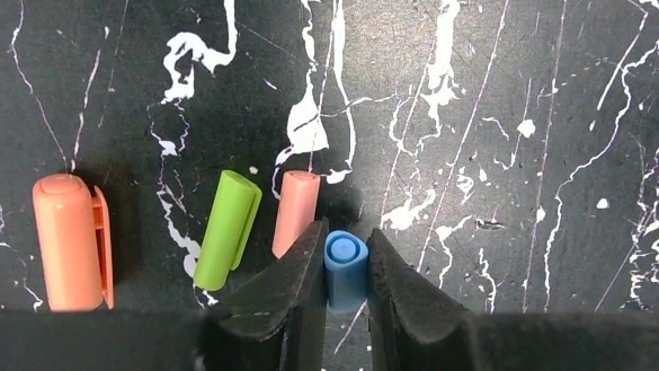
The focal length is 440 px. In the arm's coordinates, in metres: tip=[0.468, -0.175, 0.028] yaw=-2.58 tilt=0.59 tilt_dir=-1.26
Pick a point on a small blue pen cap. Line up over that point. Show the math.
Small blue pen cap: pixel (345, 262)
Where the gripper would land: (347, 232)
Gap right in the picture: about -0.004 m
Gap up in the picture: about 0.003 m
Picture right, in the arm's axes = (cos(yaw), sin(yaw)) = (cos(-2.58), sin(-2.58)) = (-0.846, -0.533)
Picture up, in the arm's axes = (-sin(yaw), cos(yaw)) = (0.533, -0.846)
Move = gap right * picture right + gap up * picture up = -0.004 * (-0.846, -0.533) + 0.003 * (0.533, -0.846) = (0.005, 0.000) m
Goal = tip + move = (0.468, -0.175) + (0.005, 0.000) = (0.473, -0.175) m
Distance to move = sqrt(0.005^2 + 0.000^2) = 0.005 m
Already lined up (within 0.02 m)? 0.005 < 0.02, so yes
